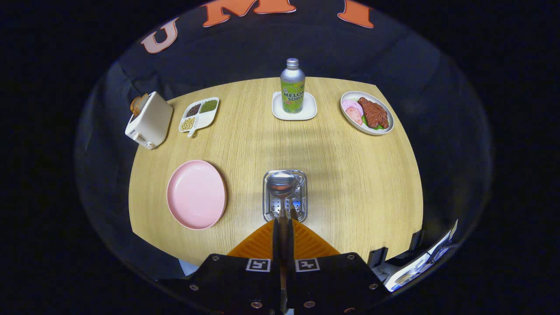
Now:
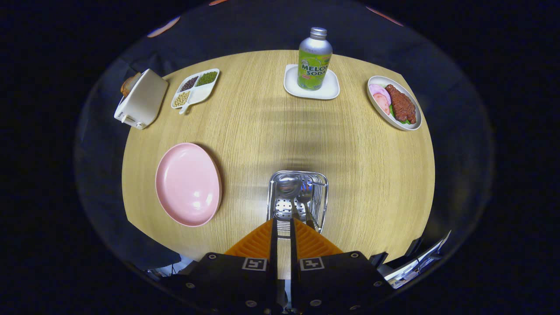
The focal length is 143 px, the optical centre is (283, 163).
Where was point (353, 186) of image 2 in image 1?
[336, 187]
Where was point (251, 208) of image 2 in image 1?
[252, 212]
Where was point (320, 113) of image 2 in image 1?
[302, 131]
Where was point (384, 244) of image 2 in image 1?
[381, 239]
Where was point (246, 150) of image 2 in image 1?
[245, 164]
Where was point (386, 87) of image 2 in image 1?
[359, 100]
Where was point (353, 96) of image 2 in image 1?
[329, 113]
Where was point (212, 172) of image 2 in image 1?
[219, 183]
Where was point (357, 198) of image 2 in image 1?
[341, 197]
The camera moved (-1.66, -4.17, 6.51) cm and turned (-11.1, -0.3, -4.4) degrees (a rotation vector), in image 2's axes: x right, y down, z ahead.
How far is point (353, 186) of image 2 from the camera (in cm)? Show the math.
Same point in image 1: (336, 187)
Lens distortion: too large to triangulate
Estimated depth ≈ 25.7 cm
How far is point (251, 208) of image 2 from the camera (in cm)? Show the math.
Same point in image 1: (252, 212)
Lens distortion: too large to triangulate
Estimated depth ≈ 26.3 cm
